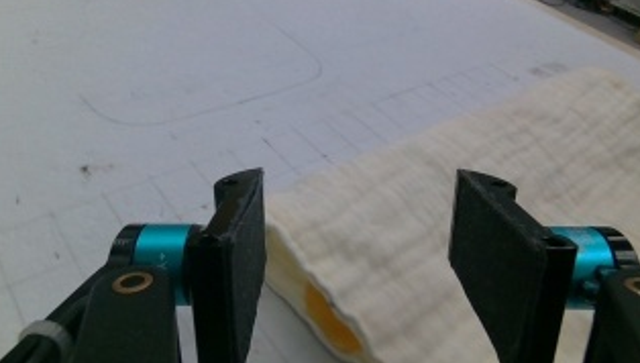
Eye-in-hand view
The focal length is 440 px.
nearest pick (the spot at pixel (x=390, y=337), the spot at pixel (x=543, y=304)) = spot at pixel (x=543, y=304)
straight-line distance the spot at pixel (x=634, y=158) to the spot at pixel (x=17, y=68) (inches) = 14
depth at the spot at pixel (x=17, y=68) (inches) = 9
